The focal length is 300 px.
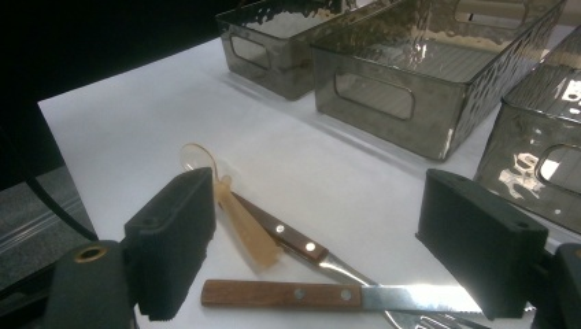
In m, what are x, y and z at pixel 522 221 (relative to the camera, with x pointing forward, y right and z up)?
(0.067, 0.053, -0.013)

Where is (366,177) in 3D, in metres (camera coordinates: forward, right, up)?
(0.258, 0.066, -0.011)

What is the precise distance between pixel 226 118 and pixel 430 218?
0.969 feet

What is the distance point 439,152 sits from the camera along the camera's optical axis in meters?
0.251

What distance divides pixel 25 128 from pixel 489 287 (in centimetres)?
150.1

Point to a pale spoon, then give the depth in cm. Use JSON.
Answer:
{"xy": [236, 217], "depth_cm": 22.0}

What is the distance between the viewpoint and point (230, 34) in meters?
0.390

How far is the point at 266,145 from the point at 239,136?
3.8 centimetres

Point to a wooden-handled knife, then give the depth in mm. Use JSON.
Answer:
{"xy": [281, 294], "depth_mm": 179}

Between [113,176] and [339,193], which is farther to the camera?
[113,176]

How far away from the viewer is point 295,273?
0.199m

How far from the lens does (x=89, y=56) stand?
1.100m

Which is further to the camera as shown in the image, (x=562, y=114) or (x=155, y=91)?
(x=155, y=91)

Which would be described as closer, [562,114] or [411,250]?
[411,250]

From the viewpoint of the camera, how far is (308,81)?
36.5cm

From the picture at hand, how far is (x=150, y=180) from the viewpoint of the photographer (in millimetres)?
287

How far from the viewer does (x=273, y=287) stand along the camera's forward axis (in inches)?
7.17

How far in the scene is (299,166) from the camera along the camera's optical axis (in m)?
0.278

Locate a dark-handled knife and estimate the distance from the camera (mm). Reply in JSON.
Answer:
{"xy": [288, 237], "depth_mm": 210}

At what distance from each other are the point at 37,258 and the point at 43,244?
2.21 inches
